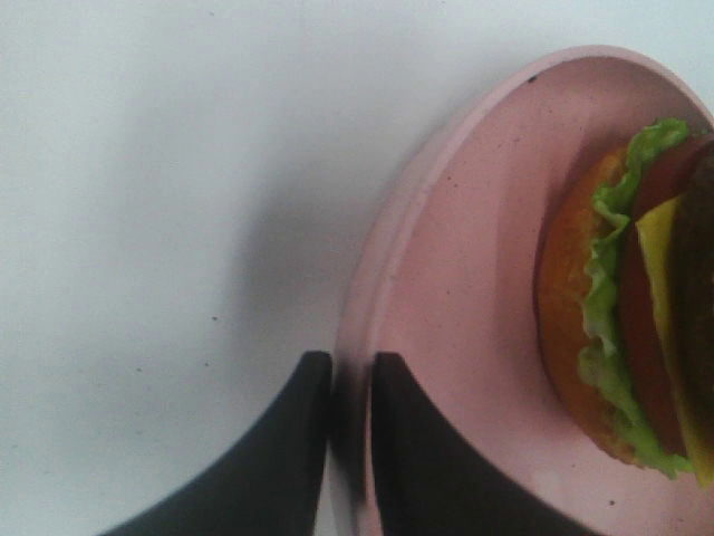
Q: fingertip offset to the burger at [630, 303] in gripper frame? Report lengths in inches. right: 2.8, up: 0.3, forward: 1.1
